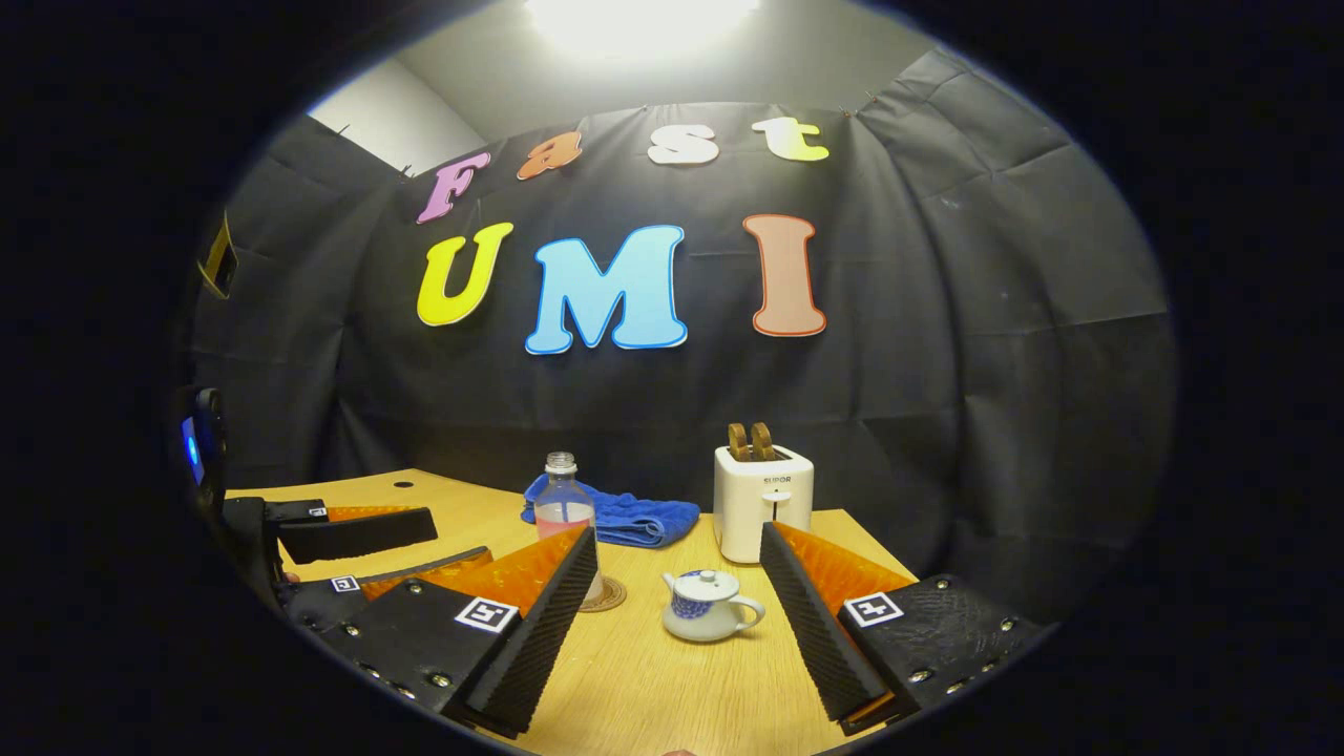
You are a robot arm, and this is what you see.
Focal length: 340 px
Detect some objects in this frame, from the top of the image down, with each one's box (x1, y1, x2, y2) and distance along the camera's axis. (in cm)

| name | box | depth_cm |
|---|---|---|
| colorful letter cutout | [648, 124, 719, 165] | 72.9 |
| colorful letter cutout | [517, 131, 582, 181] | 75.4 |
| colorful letter cutout | [417, 152, 490, 224] | 76.3 |
| colorful letter cutout | [742, 214, 826, 337] | 64.0 |
| colorful letter cutout | [417, 223, 513, 327] | 69.2 |
| colorful letter cutout | [525, 225, 688, 355] | 65.3 |
| white toaster | [713, 444, 814, 564] | 39.4 |
| clear plastic bottle | [534, 452, 603, 601] | 27.9 |
| blue towel | [521, 475, 700, 548] | 51.2 |
| white blue teapot | [663, 570, 765, 642] | 23.4 |
| brown round coaster | [579, 575, 626, 612] | 31.7 |

